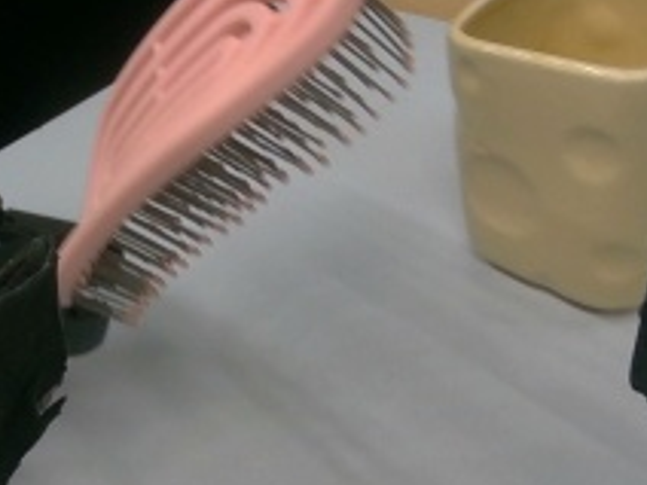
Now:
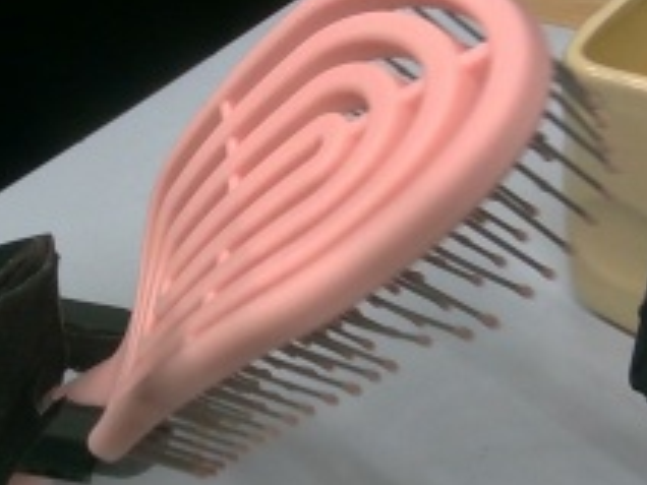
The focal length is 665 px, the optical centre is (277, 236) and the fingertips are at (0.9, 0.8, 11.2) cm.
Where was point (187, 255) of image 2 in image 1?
[125, 153]
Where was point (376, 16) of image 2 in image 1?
out of view
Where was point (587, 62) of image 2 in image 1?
[464, 35]
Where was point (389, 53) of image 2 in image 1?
out of view
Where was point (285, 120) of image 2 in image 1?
[197, 47]
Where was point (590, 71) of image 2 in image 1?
[466, 42]
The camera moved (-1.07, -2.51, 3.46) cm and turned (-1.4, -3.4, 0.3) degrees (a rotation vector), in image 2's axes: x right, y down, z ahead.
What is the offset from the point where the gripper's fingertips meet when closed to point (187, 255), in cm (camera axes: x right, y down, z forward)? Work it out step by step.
In image 1: (125, 153)
Lens distortion: small
Without the rotation = (125, 153) rotated by (1.4, 3.4, -0.3) degrees = (165, 138)
Parallax in y = 138 - 255 = -117 px
Pixels from centre = 138 - 236 = -98 px
Depth = (focal length * move down - pixels from centre * move ahead) / parallax = (665 * (-2.51) - (-98) * 3.46) / (-117) = (-1669.15 - (-339.08)) / (-117) = -1330.07 / (-117) = 11.4 cm
Right of the camera = (x - centre x) * depth / focal length = (187 - 277) * 11.4 / 665 = -1.5 cm
Down from the camera = (y - centre y) * depth / focal length = (255 - 236) * 11.4 / 665 = 0.3 cm
Offset = (right, down, depth) - fingertips = (-1.5, 0.3, 11.4) - (0.9, 0.8, 11.2) = (-2.4, -0.5, 0.2) cm
Between the fingers? maybe
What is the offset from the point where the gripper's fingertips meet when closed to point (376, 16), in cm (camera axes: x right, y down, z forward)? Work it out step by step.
In image 1: out of view, so can't triangulate
Depth by eye ~ 9.8 cm
Right of the camera = (x - centre x) * depth / focal length = (376 - 277) * 9.8 / 665 = 1.5 cm
Down from the camera = (y - centre y) * depth / focal length = (16 - 236) * 9.8 / 665 = -3.2 cm
Offset = (right, down, depth) - fingertips = (1.5, -3.2, 9.8) - (0.9, 0.8, 11.2) = (0.6, -4.0, -1.4) cm
Between the fingers? no
